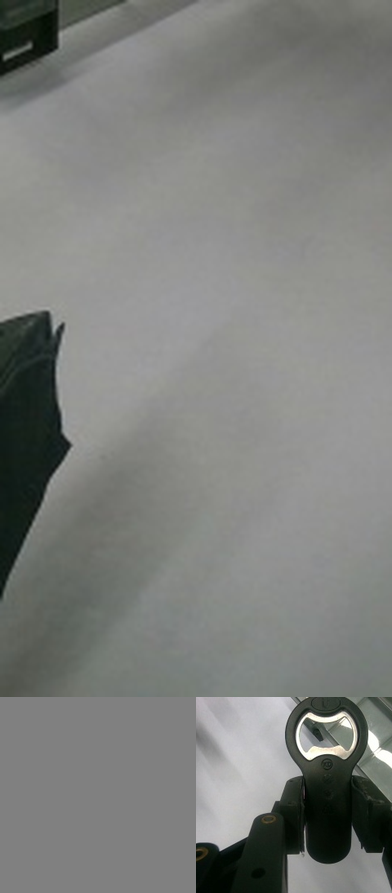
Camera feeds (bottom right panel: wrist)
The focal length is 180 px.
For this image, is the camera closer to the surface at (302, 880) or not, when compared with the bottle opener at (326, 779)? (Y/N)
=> N
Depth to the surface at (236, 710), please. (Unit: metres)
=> 0.239
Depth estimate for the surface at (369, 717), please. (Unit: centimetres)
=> 17.0
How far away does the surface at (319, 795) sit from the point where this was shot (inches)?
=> 3.4
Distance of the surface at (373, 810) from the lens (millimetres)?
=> 68
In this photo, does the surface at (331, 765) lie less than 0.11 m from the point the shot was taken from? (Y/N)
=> Y
